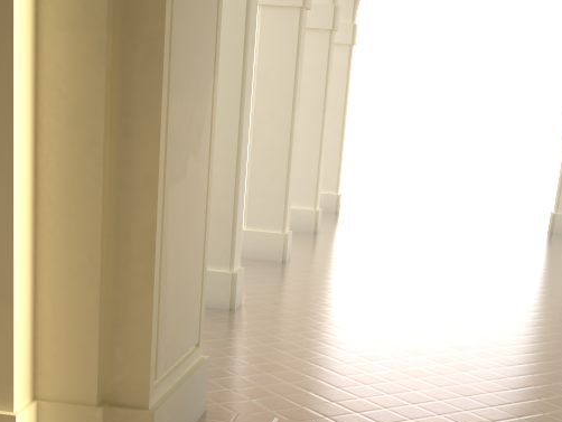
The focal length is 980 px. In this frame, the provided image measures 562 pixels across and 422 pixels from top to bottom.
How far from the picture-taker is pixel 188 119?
632 centimetres

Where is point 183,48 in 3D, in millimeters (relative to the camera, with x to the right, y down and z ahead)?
(-581, -934, 6061)

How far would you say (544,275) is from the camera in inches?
610

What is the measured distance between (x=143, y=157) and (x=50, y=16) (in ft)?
2.93

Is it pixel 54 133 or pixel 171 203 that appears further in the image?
pixel 171 203

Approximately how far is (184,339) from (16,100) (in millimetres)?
2040

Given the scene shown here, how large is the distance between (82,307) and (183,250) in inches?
35.5

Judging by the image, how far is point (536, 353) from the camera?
1012 centimetres

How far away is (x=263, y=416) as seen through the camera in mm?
7256

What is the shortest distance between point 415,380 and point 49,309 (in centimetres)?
397

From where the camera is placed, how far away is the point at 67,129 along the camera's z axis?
5689 mm

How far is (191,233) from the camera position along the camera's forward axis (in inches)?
261

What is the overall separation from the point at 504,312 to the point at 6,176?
26.6 ft

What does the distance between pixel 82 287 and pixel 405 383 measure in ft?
12.2

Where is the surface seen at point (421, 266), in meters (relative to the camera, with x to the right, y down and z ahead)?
(2.18, 0.88, 15.44)

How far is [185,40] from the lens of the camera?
6.10 meters

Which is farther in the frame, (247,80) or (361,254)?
(361,254)

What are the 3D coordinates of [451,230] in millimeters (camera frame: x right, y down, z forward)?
(3557, 422, 20898)

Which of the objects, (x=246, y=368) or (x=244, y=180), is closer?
(x=246, y=368)

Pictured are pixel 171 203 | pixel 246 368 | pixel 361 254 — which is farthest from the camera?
pixel 361 254

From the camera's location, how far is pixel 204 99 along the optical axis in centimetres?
669

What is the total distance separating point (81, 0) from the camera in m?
5.61

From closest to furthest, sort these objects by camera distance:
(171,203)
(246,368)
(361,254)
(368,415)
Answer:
1. (171,203)
2. (368,415)
3. (246,368)
4. (361,254)
